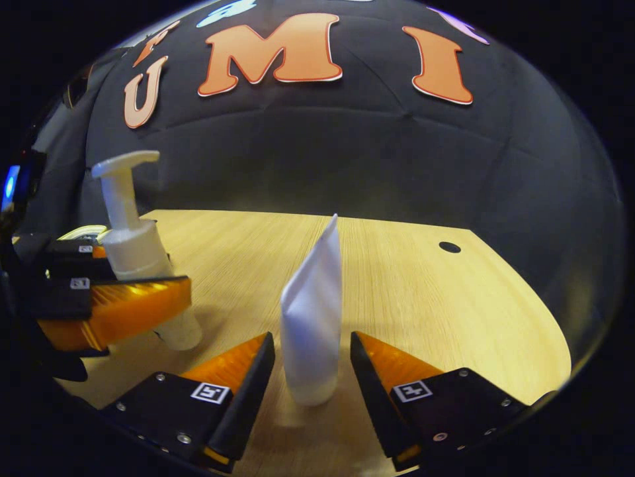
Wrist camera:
From the viewpoint of this photo, the surface at (260, 222) is 50.3 cm away.
The camera sees the surface at (225, 104) at a depth of 37.3 cm.
The surface at (355, 295) is at a depth of 27.0 cm.
The distance between the lens and the surface at (291, 243) is 40.9 cm.
The photo places the wooden table located at (412, 299) at a depth of 25.9 cm.
In the real scene, the surface at (260, 222) and the wooden table located at (412, 299) are separated by 38.7 cm, point to point.
Comparing how far the surface at (345, 401) and the surface at (373, 206) are from the camera, the farther is the surface at (373, 206).
